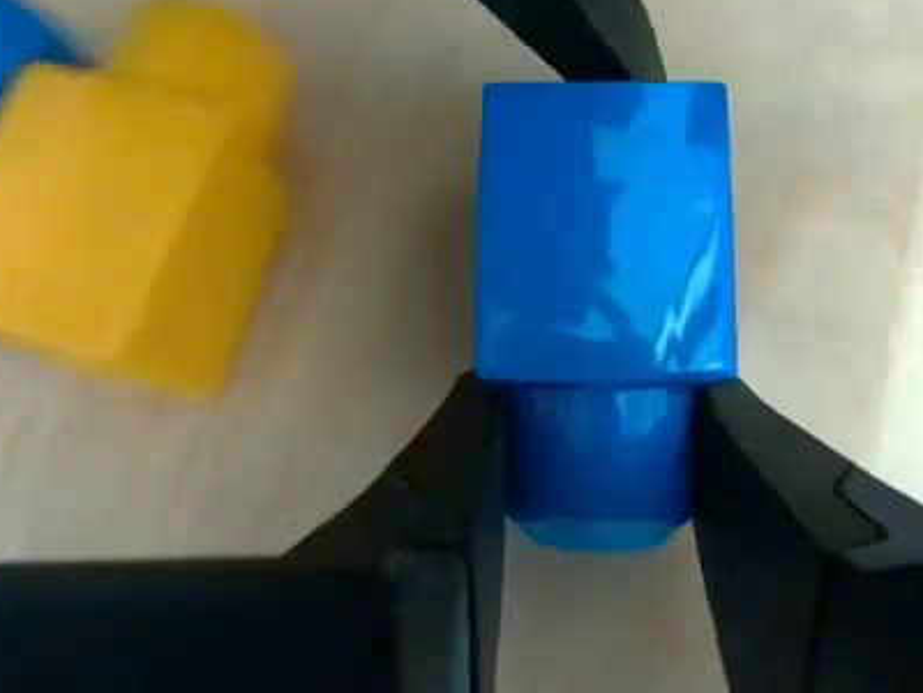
The small blue brick at (x=603, y=169) measures 2.8 centimeters across.
Going straight from the yellow block at (x=95, y=255) to the small blue brick at (x=603, y=169) covers 5.8 centimeters.
